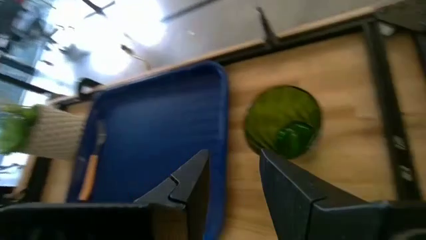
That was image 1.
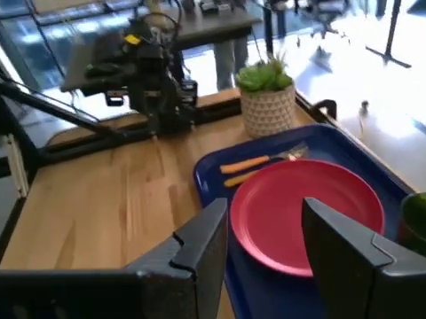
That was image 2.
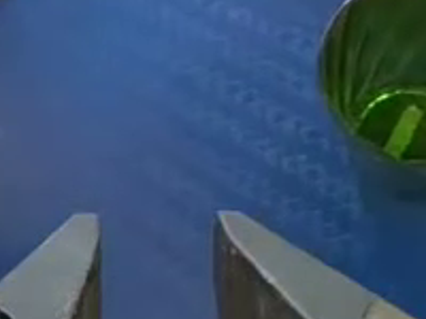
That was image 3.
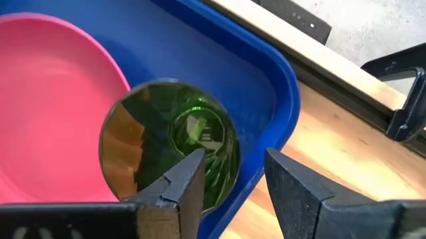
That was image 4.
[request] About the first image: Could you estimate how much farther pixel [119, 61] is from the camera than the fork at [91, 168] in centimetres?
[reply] Roughly 175.4 centimetres
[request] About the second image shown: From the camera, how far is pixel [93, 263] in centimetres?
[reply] Roughly 51.9 centimetres
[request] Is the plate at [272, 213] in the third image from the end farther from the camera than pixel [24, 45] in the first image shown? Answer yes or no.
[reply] No
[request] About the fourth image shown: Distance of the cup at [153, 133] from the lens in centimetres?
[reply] Roughly 14.6 centimetres
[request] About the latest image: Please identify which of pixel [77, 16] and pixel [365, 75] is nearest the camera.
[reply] Pixel [365, 75]
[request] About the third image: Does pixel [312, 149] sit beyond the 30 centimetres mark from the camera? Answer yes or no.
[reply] Yes
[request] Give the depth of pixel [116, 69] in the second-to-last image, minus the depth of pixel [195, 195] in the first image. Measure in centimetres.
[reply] 39.8 centimetres
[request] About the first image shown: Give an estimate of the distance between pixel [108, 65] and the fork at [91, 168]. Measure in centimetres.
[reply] Roughly 216.9 centimetres
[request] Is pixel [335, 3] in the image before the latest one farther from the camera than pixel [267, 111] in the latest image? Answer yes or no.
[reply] Yes
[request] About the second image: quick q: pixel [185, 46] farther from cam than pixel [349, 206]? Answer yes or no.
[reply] Yes
